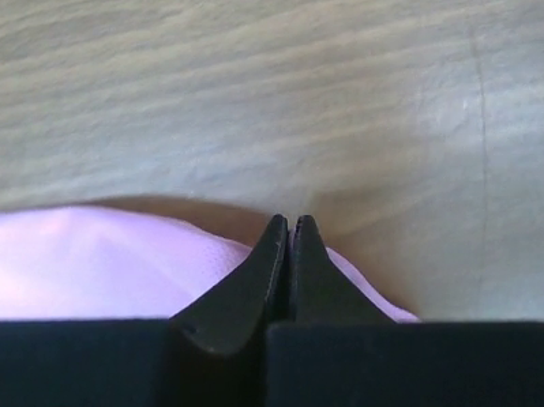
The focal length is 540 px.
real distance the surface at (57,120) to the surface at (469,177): 137 mm
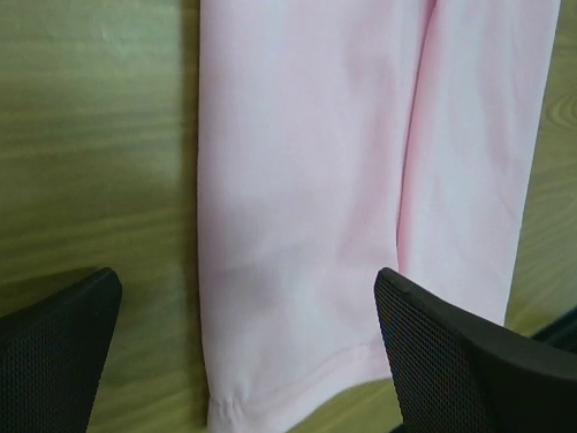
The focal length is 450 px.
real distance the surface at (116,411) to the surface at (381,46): 186 mm
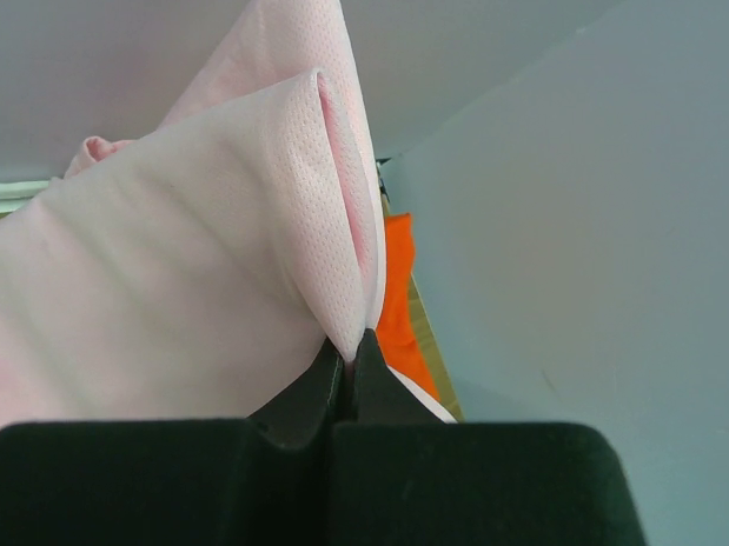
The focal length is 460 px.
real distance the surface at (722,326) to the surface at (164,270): 352 mm
